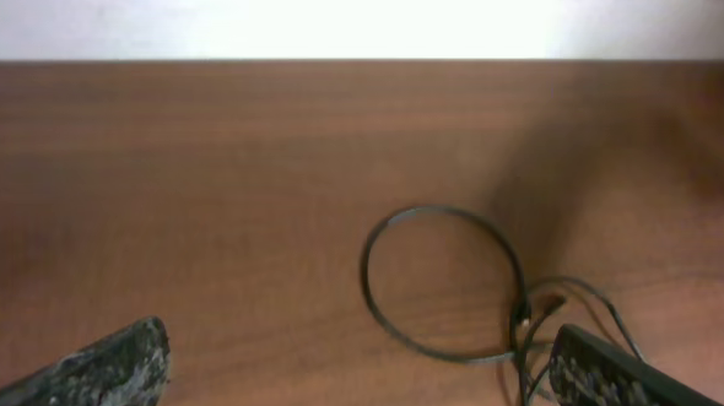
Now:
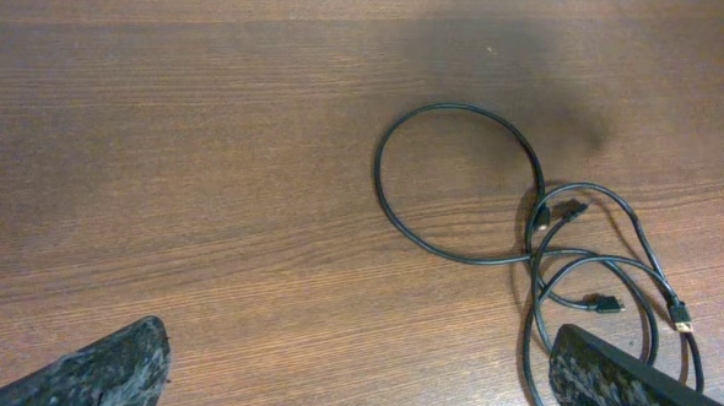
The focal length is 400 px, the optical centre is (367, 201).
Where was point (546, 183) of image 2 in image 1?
[526, 280]
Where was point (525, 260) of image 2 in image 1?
[512, 356]
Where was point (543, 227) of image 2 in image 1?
[526, 322]
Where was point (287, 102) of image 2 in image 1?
[281, 212]
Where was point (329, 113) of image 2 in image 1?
[319, 221]
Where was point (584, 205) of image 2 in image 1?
[563, 298]
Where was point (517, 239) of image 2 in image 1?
[502, 336]
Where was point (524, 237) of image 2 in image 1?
[509, 333]
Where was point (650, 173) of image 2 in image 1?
[623, 263]
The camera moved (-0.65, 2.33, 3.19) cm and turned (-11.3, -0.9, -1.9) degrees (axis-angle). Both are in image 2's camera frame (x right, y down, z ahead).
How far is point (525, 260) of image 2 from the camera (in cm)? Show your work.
In image 1: (512, 356)
Lens distortion: small
Without the rotation = (512, 356) rotated by (11.3, 0.9, 1.9) degrees = (507, 276)
Disparity in x = 507 - 525 = -18 px
Pixels from centre = 507 - 367 = 140 px
Depth = (focal length × move right - pixels from centre × move ahead) / disparity = (400 × (-0.65) - 140 × 3.19) / (-18) = (-260 - 446.6) / (-18) = -706.6 / (-18) = 39.3 cm
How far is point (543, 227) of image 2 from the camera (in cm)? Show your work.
In image 1: (526, 322)
Lens distortion: small
Without the rotation = (526, 322) rotated by (11.3, 0.9, 1.9) degrees = (524, 245)
Disparity in x = 524 - 543 = -19 px
Pixels from centre = 524 - 367 = 157 px
Depth = (focal length × move right - pixels from centre × move ahead) / disparity = (400 × (-0.65) - 157 × 3.19) / (-19) = (-260 - 500.83) / (-19) = -760.83 / (-19) = 40.0 cm
